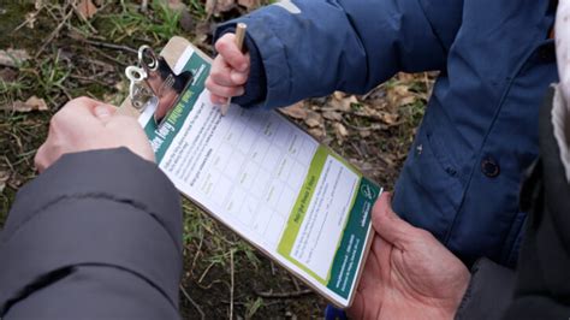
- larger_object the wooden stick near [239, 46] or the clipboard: clipboard
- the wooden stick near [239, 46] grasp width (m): 0.01
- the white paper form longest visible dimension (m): 0.28
